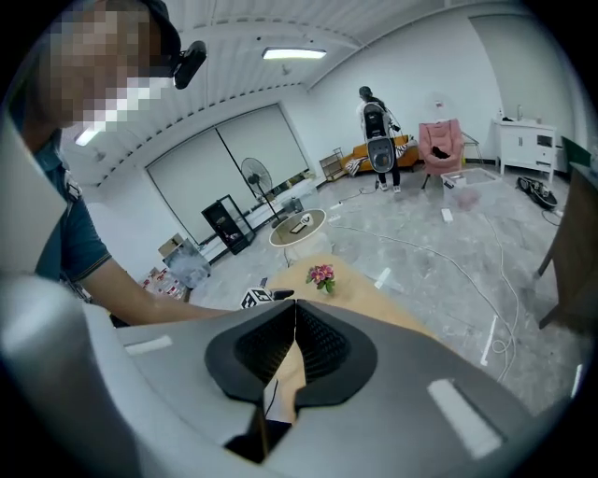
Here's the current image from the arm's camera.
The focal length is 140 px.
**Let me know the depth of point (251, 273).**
1.97 metres

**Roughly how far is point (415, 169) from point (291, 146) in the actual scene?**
3.01 metres

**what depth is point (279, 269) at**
1.76 metres

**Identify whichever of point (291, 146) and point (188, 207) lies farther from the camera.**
point (291, 146)

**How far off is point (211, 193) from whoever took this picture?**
2.84 metres

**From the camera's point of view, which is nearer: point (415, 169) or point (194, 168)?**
point (415, 169)

